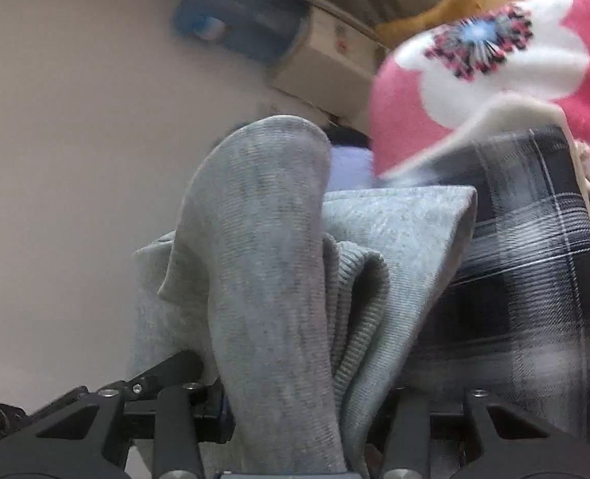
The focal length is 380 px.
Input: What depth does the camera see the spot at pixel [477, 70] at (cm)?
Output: Roughly 32.5 cm
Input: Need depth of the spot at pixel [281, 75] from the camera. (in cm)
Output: Roughly 94.8 cm
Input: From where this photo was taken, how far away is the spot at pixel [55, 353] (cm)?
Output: Roughly 59.6 cm
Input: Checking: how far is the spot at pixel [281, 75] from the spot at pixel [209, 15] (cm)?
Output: Roughly 25.2 cm
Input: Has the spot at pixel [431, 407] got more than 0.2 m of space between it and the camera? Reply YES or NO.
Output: NO
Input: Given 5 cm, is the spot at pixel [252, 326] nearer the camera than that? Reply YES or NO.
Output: NO
